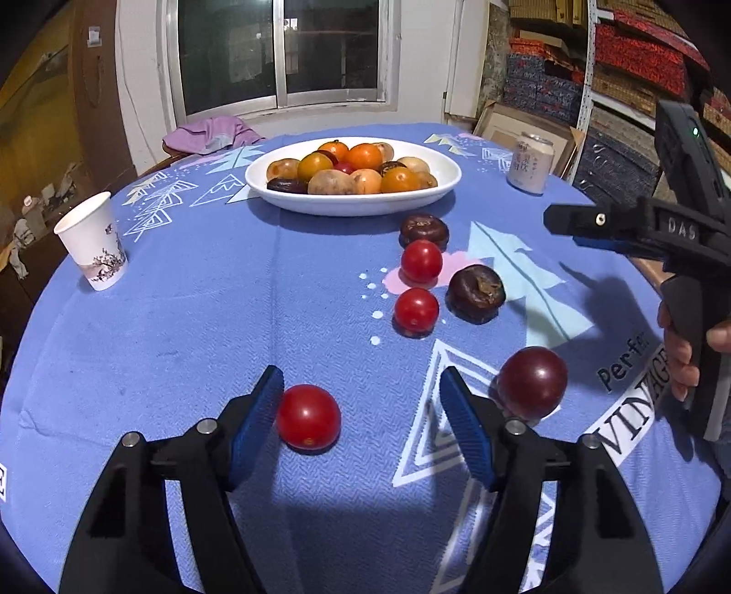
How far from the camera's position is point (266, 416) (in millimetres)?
89

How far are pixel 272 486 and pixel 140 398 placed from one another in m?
0.102

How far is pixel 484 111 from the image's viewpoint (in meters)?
1.212

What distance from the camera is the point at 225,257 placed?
225 mm

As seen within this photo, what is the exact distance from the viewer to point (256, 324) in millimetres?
174

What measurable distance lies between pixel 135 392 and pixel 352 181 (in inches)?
9.42

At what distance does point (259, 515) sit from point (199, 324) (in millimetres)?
131

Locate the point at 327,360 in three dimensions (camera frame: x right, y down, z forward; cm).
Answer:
(-1.9, 3.4, 15.8)

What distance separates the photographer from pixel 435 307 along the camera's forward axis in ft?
0.536

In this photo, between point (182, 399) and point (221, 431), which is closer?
point (221, 431)

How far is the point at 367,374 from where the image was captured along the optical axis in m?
0.152

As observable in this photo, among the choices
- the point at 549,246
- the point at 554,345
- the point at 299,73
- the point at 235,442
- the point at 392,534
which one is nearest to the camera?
the point at 235,442

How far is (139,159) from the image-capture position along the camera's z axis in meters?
0.925

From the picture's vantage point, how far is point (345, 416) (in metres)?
0.134

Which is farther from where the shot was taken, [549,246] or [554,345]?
[549,246]

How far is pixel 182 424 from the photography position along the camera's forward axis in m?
0.122

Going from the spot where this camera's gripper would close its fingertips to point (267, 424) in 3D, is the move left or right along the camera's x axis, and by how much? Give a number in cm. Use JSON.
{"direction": "left", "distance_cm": 3.3}

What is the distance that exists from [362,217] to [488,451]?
24.2cm

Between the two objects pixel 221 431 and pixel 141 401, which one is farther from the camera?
pixel 141 401

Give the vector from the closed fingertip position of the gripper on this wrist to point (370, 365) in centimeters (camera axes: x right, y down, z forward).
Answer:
(0.5, 0.2, 2.6)

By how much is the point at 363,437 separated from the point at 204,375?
0.099 m

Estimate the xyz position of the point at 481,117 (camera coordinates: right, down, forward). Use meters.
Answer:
(0.685, -1.049, 1.244)

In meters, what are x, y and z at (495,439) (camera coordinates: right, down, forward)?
(0.038, 0.039, 0.066)

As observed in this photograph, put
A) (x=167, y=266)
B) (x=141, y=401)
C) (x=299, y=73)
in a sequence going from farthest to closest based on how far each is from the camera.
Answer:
(x=299, y=73) → (x=167, y=266) → (x=141, y=401)

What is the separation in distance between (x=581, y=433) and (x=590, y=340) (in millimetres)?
83

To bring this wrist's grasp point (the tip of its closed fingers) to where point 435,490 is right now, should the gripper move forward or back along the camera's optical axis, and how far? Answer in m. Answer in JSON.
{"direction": "back", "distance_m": 0.025}

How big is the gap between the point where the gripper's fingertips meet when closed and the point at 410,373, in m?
0.036
